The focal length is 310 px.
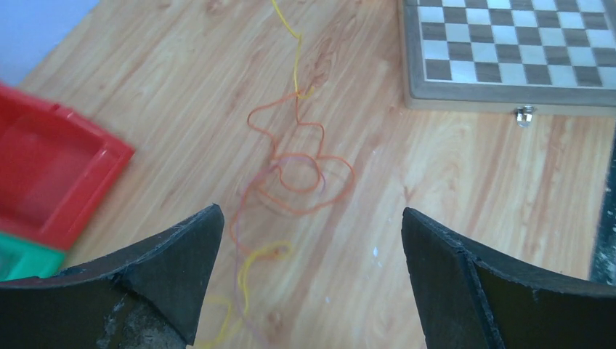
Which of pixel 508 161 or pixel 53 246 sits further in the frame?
pixel 508 161

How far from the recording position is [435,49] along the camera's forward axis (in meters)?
0.394

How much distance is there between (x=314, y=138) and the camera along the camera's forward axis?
0.378 m

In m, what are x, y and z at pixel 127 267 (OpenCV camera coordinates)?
(-0.046, 0.022, 0.076)

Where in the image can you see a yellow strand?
(255, 254)

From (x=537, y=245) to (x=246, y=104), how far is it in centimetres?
37.0

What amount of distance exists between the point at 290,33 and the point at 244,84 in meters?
0.102

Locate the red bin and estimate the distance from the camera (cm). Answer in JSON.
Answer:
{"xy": [44, 174], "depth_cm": 35.6}

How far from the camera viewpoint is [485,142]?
378 millimetres

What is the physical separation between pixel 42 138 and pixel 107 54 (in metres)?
0.136

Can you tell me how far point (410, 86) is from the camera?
37.6 cm

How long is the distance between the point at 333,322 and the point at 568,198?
30.0 centimetres

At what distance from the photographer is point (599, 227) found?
344 mm

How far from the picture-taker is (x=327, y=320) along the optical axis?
31.0 centimetres

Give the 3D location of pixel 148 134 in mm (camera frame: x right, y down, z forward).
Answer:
(-200, -52, 377)

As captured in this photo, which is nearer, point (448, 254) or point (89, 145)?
point (448, 254)

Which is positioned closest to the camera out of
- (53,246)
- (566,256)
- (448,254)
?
(448,254)

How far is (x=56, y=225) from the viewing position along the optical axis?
0.967ft

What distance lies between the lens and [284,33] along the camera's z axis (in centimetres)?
43.2
